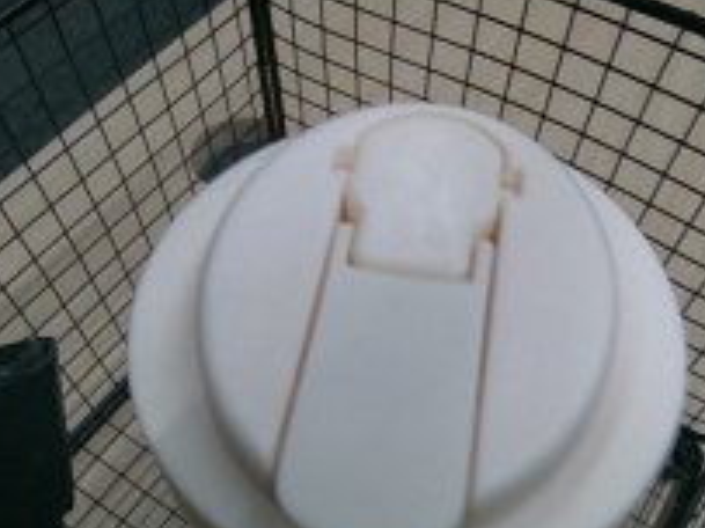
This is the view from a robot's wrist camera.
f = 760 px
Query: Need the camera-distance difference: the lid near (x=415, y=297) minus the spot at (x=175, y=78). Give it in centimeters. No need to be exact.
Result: -32
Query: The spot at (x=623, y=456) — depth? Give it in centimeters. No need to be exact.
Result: 10
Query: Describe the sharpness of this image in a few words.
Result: Soft and slightly blurry.
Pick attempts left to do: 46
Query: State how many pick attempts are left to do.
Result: 46 pick attempts
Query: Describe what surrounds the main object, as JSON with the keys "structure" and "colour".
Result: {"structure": "wire mesh", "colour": "black"}
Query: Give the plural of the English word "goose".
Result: Geese
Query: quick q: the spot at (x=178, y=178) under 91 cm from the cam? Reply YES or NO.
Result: YES
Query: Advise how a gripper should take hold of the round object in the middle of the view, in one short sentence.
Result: Grip it evenly around its outer rim and keep it upright, without pressing on the flip-up part on top.
